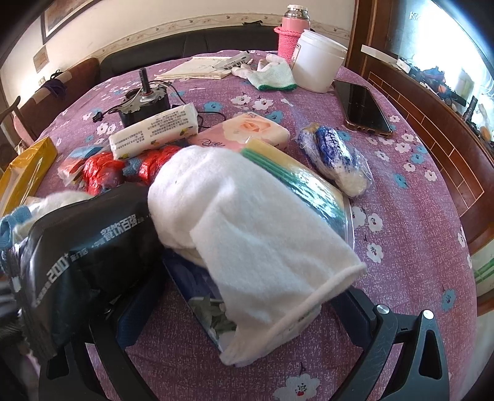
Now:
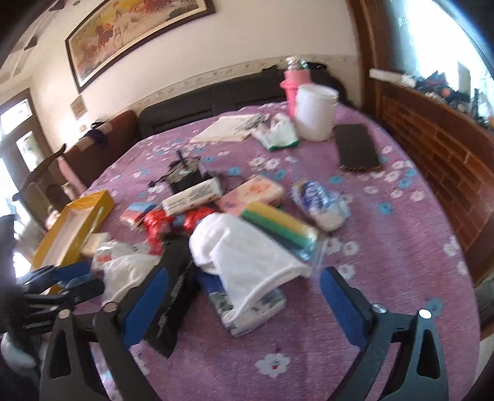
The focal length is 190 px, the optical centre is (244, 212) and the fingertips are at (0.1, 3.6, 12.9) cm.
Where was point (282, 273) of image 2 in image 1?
[340, 280]
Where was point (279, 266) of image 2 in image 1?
[334, 266]
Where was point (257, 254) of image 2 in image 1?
[289, 240]
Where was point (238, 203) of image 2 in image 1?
[225, 142]
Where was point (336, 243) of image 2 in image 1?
[360, 214]
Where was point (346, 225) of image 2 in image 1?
[366, 192]
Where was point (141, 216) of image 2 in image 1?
[81, 163]
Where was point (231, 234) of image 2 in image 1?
[235, 195]
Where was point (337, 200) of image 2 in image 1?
[362, 159]
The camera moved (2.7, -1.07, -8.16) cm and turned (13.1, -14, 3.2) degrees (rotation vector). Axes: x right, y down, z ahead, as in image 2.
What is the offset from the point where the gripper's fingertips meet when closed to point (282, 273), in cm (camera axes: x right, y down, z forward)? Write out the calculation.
In image 1: (340, 280)
Lens distortion: large, but it has little effect on this depth
Corrected for the turn = (340, 280) rotated by (-13.1, 14, -3.2) degrees = (434, 346)
Parallax in x = 434 − 282 = 152 px
Pixels from centre = 434 − 244 = 190 px
Depth = (focal length × move right − pixels from centre × move ahead) / parallax = (190 × 2.7 − 190 × (-8.16)) / 152 = (513 − (-1550.4)) / 152 = 2063.4 / 152 = 13.6 cm
Right of the camera ≈ 2.9 cm
Down from the camera ≈ 4.5 cm
From the fingertips = (right, down, depth) − fingertips = (2.9, 4.5, 13.6) − (0.1, 3.6, 12.9) = (2.8, 0.9, 0.7) cm
Between the fingers? maybe
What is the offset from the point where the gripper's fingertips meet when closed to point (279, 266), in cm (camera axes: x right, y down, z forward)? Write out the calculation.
In image 1: (334, 266)
Lens distortion: large, but it has little effect on this depth
Corrected for the turn = (334, 266) rotated by (-13.1, 14, -3.2) degrees = (420, 324)
Parallax in x = 420 − 279 = 141 px
Pixels from centre = 420 − 244 = 176 px
Depth = (focal length × move right − pixels from centre × move ahead) / parallax = (190 × 2.7 − 176 × (-8.16)) / 141 = (513 − (-1436.16)) / 141 = 1949.16 / 141 = 13.8 cm
Right of the camera ≈ 2.7 cm
Down from the camera ≈ 4.1 cm
From the fingertips = (right, down, depth) − fingertips = (2.7, 4.1, 13.8) − (0.1, 3.6, 12.9) = (2.6, 0.5, 0.9) cm
Between the fingers? maybe
